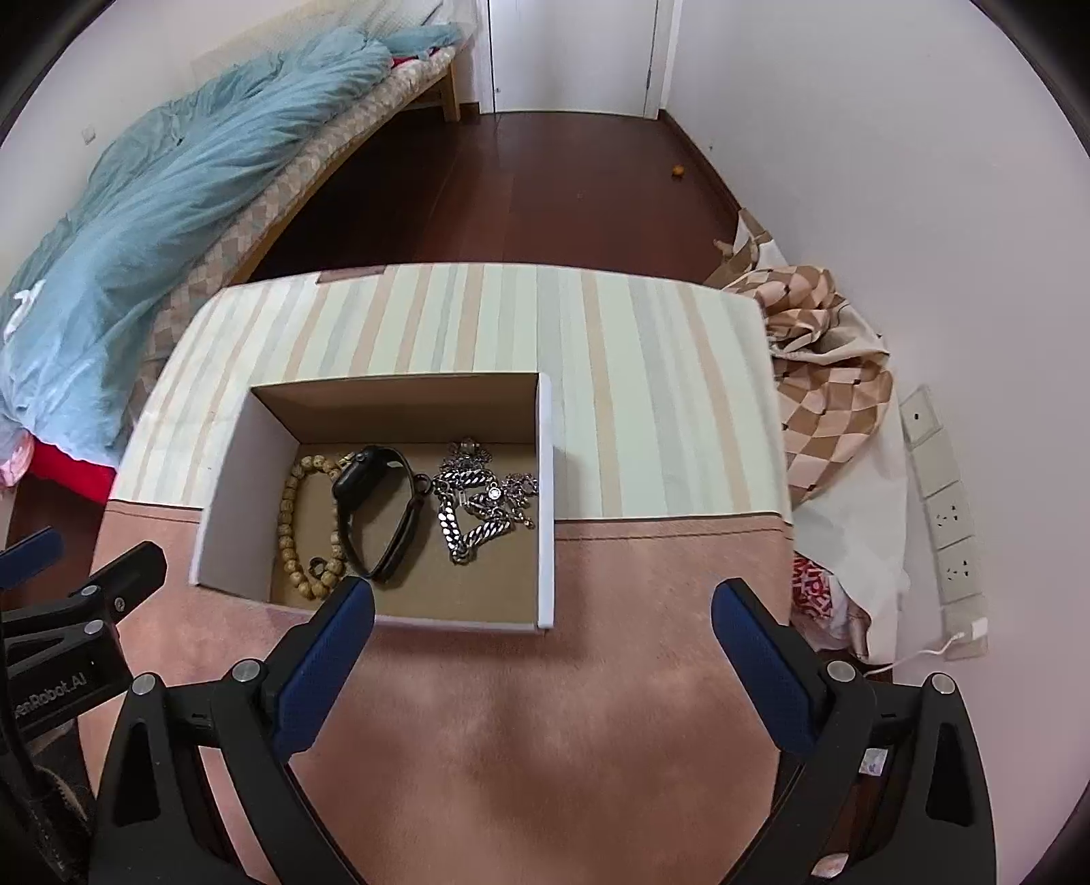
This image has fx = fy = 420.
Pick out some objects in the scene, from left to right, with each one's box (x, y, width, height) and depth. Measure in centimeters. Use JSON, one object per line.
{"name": "open cardboard box", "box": [190, 373, 364, 259], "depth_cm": 22.2}
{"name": "wooden bead bracelet", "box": [277, 455, 69, 145], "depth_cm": 21.8}
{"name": "black fitness band", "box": [332, 445, 99, 137], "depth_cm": 22.2}
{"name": "silver chain bracelet", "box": [432, 438, 107, 126], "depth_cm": 24.6}
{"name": "brown checkered cloth", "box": [725, 266, 168, 239], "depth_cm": 54.3}

